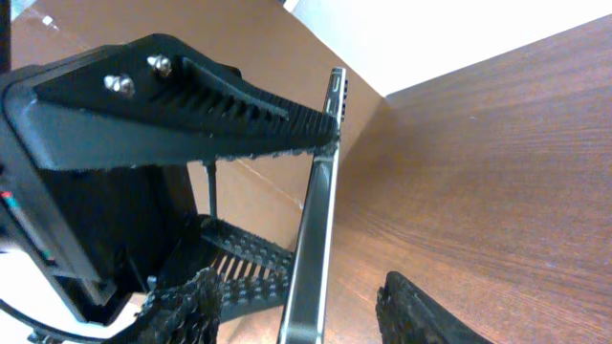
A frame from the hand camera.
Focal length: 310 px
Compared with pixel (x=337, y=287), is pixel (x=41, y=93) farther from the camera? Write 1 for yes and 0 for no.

0

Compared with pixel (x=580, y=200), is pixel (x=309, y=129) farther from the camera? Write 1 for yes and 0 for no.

0

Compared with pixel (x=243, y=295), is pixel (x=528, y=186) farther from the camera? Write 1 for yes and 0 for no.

1

